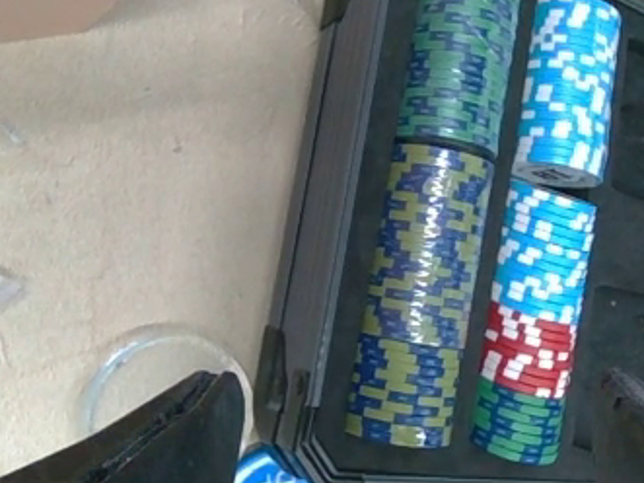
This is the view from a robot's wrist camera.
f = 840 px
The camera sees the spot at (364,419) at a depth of 275mm.
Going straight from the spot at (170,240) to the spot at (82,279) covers 32mm.
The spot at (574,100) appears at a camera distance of 303mm.
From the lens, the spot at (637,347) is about 369mm away.
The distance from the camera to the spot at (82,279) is 293mm.
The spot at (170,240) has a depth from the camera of 306mm.
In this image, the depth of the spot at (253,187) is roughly 319mm.
